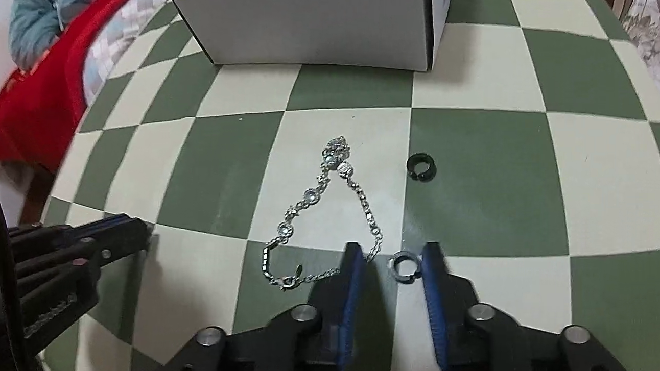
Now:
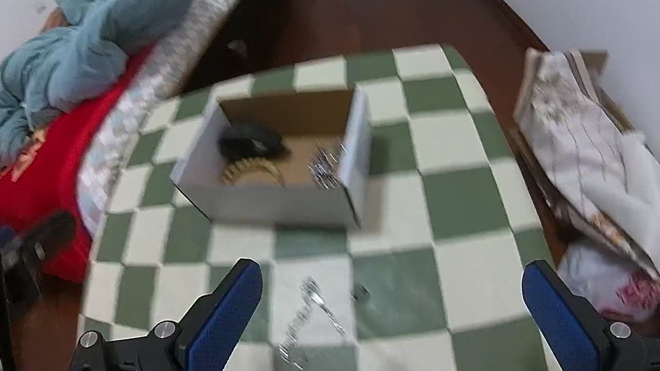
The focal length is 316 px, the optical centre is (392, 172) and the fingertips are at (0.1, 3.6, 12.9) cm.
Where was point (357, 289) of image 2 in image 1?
[418, 159]
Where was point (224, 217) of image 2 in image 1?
[234, 60]
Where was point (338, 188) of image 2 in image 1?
out of view
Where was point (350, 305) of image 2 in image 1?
[401, 186]
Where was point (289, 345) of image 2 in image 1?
[276, 240]
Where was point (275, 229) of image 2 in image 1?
[300, 70]
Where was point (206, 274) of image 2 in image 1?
[189, 130]
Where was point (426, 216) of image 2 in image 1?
[533, 72]
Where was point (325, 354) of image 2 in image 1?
[339, 271]
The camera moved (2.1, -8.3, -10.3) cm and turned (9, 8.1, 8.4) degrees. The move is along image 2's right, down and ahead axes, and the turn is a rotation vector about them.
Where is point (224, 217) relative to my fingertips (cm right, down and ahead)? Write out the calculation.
Match in image 1: (234, 60)
Lens distortion: too large to triangulate
Depth ~ 30.0 cm
Right of the camera ~ -17.9 cm
Down from the camera ~ 4.9 cm
From the fingertips = (right, down, depth) - fingertips = (-17.9, 4.9, 30.0) - (0.1, 3.6, 12.9) = (-18.0, 1.3, 17.1) cm
Between the fingers? no
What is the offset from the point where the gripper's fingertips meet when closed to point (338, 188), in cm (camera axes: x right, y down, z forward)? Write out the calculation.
Match in image 1: out of view, so can't triangulate
Depth ~ 24.1 cm
Right of the camera = (x - centre x) * depth / focal length = (338 - 392) * 24.1 / 316 = -4.1 cm
Down from the camera = (y - centre y) * depth / focal length = (188 - 172) * 24.1 / 316 = 1.2 cm
From the fingertips = (right, down, depth) - fingertips = (-4.1, 1.2, 24.1) - (0.1, 3.6, 12.9) = (-4.2, -2.4, 11.2) cm
Between the fingers? no
